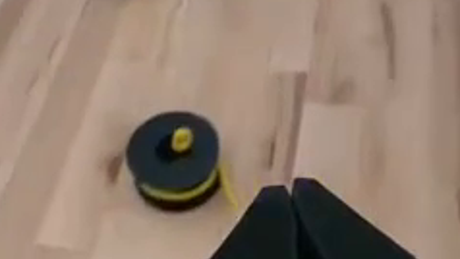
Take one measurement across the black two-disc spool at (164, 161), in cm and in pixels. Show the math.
Actual span ≈ 6.4 cm
Edge pixels: (128, 161), (219, 161)
Span in pixels = 219 − 128 = 91 px
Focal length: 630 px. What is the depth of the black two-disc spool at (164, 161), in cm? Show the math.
Depth = focal length × actual span ÷ span in pixels = 630 × 6.4 ÷ 91 = 44.3 cm
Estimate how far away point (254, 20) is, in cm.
57.1
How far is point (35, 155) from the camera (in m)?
0.495
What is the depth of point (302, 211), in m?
0.096
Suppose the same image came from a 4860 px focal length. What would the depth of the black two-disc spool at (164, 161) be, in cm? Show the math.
Depth = focal length × actual span ÷ span in pixels = 4860 × 6.4 ÷ 91 = 341.8 cm
